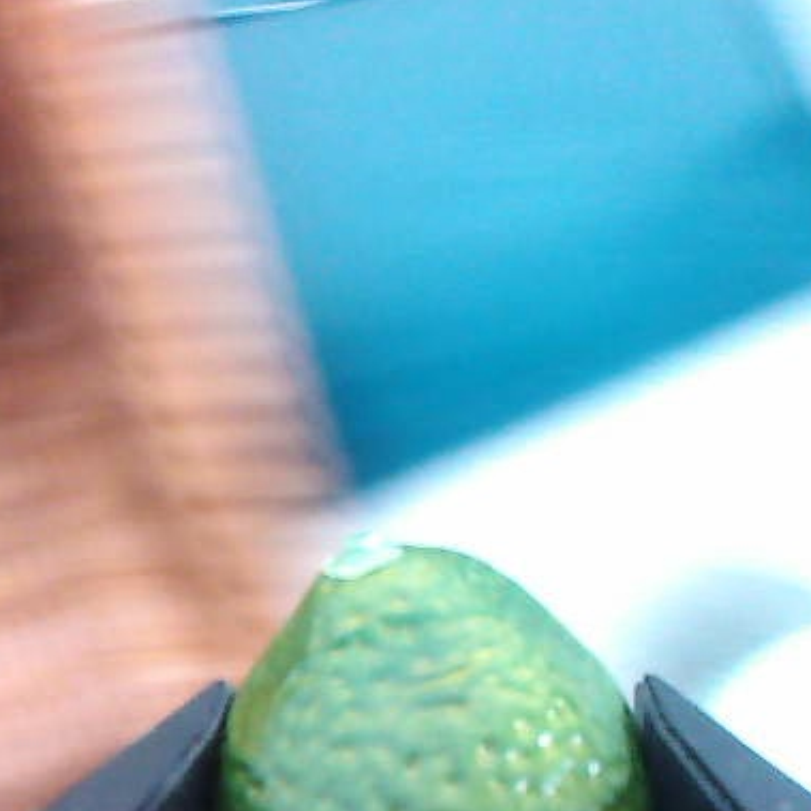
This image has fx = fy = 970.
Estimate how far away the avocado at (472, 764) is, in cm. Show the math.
Real size ~ 4.5 cm
Edges: (221, 764), (640, 764)
Size in the image = 640 - 221 = 419 px
Distance from the camera = focal length * real size / size in the image = 970 * 4.5 / 419 = 10.4 cm
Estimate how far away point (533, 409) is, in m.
0.30
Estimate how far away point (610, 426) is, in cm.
30.5
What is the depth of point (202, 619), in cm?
24.4
